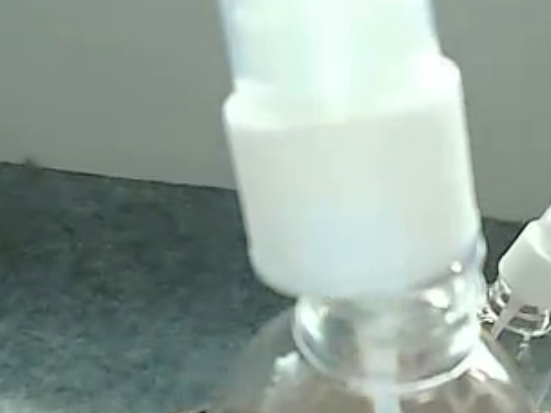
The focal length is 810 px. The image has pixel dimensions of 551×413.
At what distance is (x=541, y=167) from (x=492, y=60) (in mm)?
78

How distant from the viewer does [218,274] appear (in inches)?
15.53

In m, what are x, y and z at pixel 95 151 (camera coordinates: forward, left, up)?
(0.440, 0.094, 0.028)

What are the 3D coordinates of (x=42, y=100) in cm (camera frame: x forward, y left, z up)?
(42.2, 11.5, 5.2)

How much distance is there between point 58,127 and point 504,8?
0.233 m

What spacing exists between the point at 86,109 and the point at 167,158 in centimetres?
4.8

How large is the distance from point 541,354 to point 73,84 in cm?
26.8

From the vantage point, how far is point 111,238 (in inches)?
15.81

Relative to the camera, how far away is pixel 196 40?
409mm

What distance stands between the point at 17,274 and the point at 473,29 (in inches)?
9.83

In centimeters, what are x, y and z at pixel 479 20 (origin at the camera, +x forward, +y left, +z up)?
(41.3, -10.3, 9.3)

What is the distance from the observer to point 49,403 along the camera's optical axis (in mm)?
314

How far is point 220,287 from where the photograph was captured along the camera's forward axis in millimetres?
387

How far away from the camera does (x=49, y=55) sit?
408 mm

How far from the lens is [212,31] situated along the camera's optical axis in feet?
1.337

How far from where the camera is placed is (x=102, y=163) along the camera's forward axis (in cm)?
44.4

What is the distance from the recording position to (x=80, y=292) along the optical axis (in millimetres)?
368
